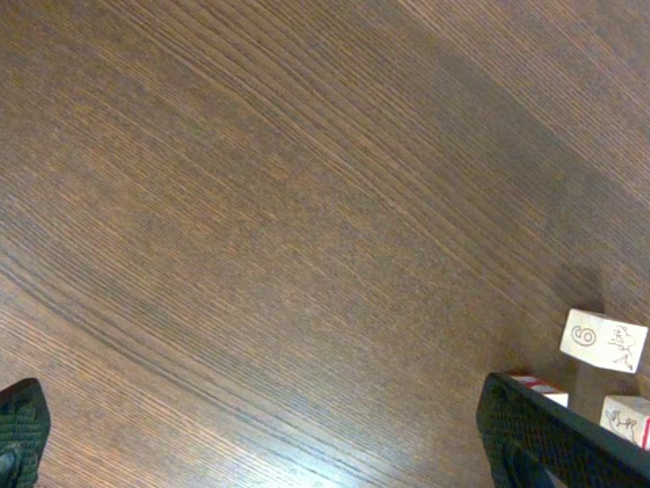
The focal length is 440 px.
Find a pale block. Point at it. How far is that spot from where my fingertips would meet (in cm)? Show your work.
Where the fingertips would meet: at (263, 401), depth ≈ 9.5 cm
Pale block: at (604, 340), depth ≈ 27.0 cm
Forward = object depth - fingertip depth = 27.0 - 9.5 = 17.5 cm
Right of the fingertips ≈ 21.1 cm
Down from the fingertips ≈ 2.6 cm
Distance = √(forward² + right² + down²) = √(17.5² + 21.1² + 2.6²) = 27.5 cm
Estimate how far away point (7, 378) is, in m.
0.26
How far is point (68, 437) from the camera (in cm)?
26.6
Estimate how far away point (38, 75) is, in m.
0.24
